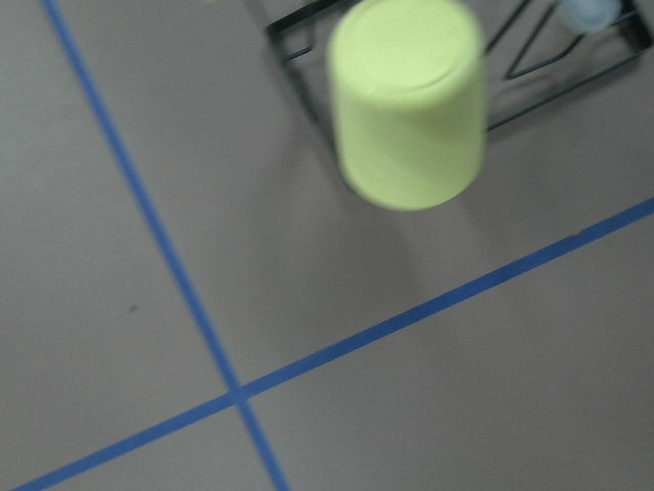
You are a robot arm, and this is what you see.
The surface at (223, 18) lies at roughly 35 centimetres from the camera.
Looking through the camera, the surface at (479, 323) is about 34 centimetres away.
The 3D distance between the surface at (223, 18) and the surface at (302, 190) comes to 14 centimetres.
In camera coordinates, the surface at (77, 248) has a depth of 36 centimetres.
